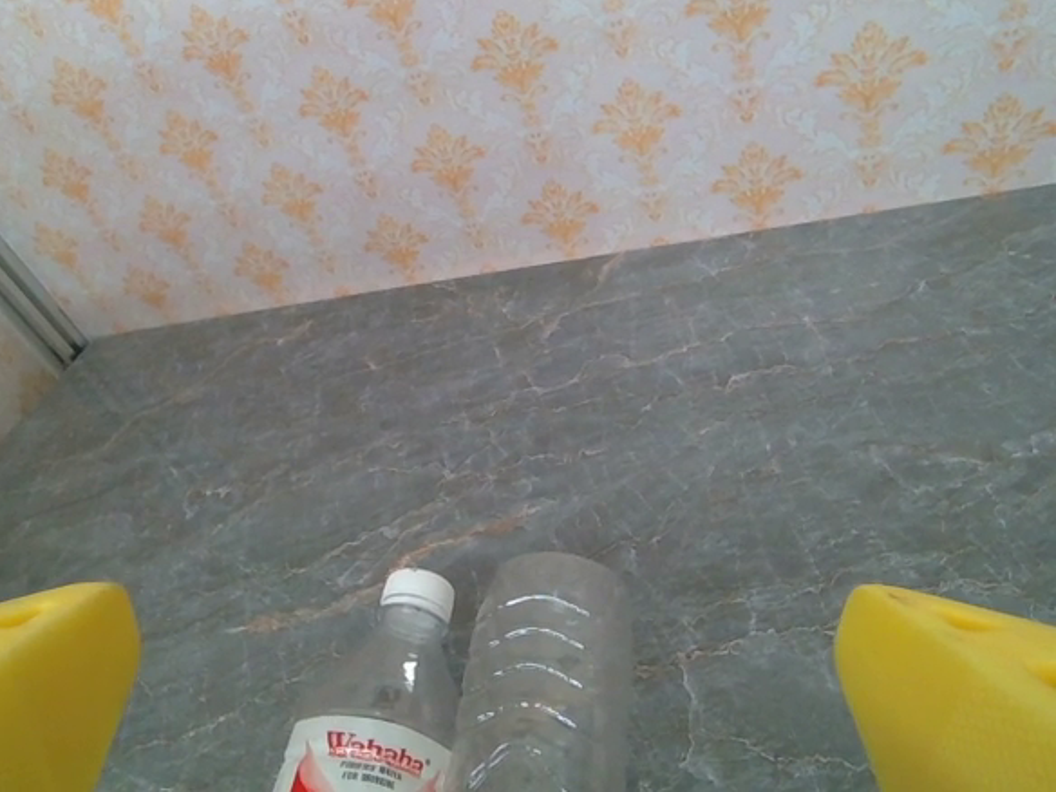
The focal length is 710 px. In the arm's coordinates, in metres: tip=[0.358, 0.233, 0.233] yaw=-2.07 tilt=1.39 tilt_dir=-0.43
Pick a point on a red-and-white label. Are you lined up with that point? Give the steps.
Red-and-white label: pixel (335, 754)
Going straight down, the gripper lands: below the picture
Gap right in the picture ≈ -0.109 m
Gap up in the picture ≈ 0.057 m
Picture right, in the arm's axes = (cos(yaw), sin(yaw)) = (cos(-2.07), sin(-2.07)) = (-0.479, -0.878)
Picture up, in the arm's axes = (-sin(yaw), cos(yaw)) = (0.878, -0.479)
Move = gap right · picture right + gap up · picture up = -0.109 · (-0.479, -0.878) + 0.057 · (0.878, -0.479) = (0.102, 0.068) m
Target = tip + move = (0.358, 0.233) + (0.102, 0.068) = (0.460, 0.301) m
Distance to move = √(0.102² + 0.068²) = 0.123 m
Lined up (within 0.02 m)? 0.123 ≥ 0.02, so no
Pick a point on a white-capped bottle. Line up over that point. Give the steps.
White-capped bottle: pixel (375, 727)
Going straight down, the gripper lands: below the picture
Gap right in the picture ≈ -0.095 m
Gap up in the picture ≈ 0.066 m
Picture right, in the arm's axes = (cos(yaw), sin(yaw)) = (cos(-2.07), sin(-2.07)) = (-0.479, -0.878)
Picture up, in the arm's axes = (-sin(yaw), cos(yaw)) = (0.878, -0.479)
Move = gap right · picture right + gap up · picture up = -0.095 · (-0.479, -0.878) + 0.066 · (0.878, -0.479) = (0.103, 0.052) m
Target = tip + move = (0.358, 0.233) + (0.103, 0.052) = (0.461, 0.285) m
Distance to move = √(0.103² + 0.052²) = 0.115 m
Lined up before moving (within 0.02 m)? 0.115 ≥ 0.02, so no
